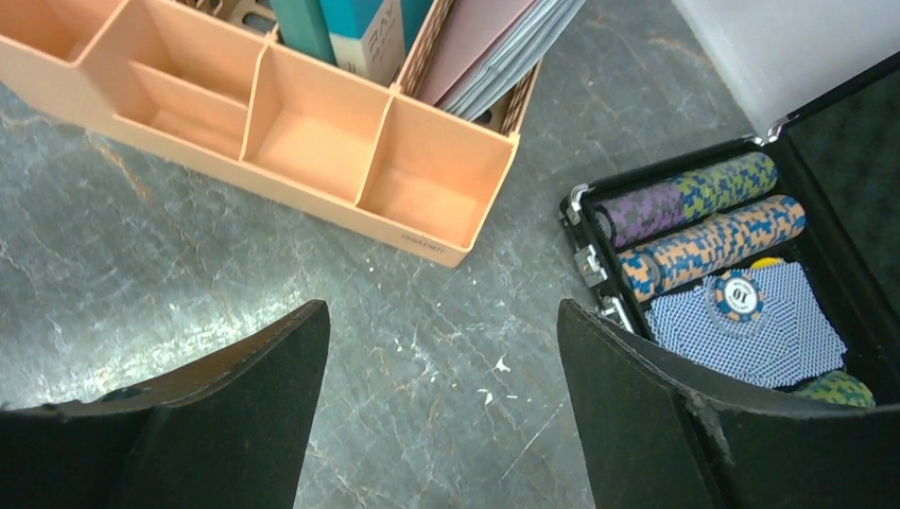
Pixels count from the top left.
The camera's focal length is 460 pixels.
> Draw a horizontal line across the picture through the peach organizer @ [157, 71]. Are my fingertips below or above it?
below
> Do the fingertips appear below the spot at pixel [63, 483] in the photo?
no
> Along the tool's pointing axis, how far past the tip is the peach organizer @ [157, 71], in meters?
0.184 meters
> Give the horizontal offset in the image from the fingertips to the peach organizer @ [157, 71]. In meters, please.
0.177 meters left
